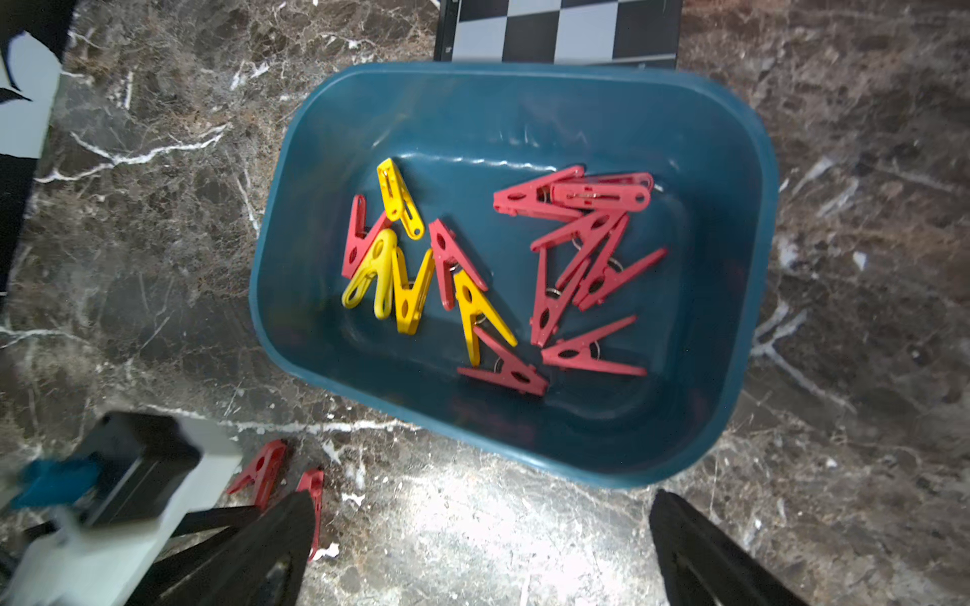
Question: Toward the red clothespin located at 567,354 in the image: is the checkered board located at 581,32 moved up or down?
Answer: down

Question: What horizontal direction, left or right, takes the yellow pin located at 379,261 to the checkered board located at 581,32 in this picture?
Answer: right

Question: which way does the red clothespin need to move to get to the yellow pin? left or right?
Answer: left

